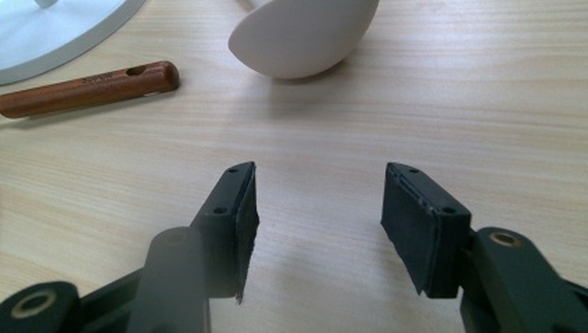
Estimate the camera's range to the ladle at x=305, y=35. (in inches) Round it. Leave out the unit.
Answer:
5
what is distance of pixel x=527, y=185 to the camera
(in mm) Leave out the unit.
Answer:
122
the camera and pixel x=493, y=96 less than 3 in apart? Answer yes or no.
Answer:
no
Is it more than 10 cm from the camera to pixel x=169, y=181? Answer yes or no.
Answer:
yes
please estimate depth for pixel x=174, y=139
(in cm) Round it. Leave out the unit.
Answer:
18
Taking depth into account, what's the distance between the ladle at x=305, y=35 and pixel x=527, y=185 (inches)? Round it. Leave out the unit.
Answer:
4
